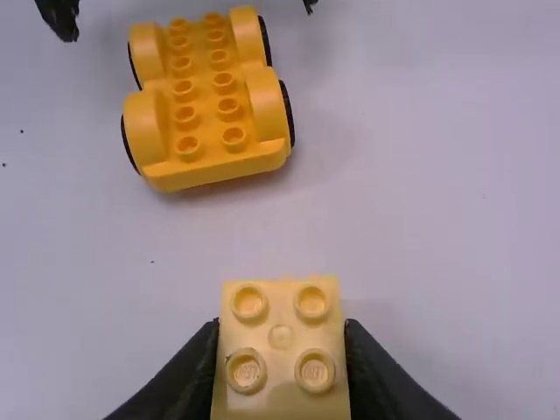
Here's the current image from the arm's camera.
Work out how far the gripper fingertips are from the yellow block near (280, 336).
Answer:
0.010m.
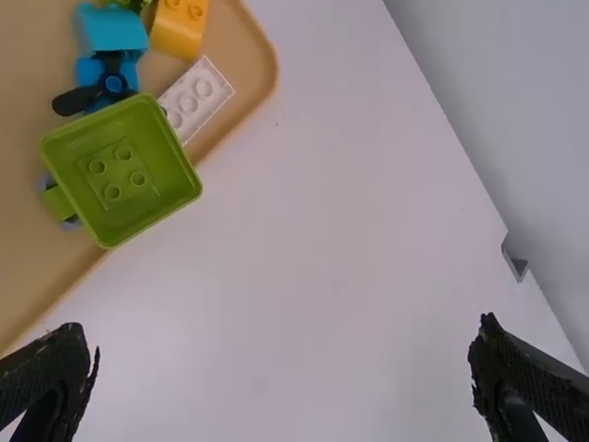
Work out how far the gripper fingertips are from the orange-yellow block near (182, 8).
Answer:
0.233m.
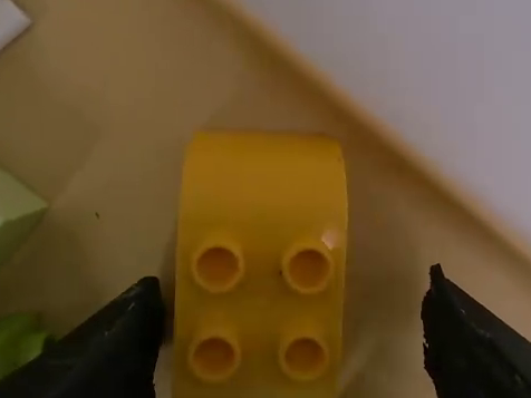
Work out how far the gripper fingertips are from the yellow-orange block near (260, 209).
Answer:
0.027m.
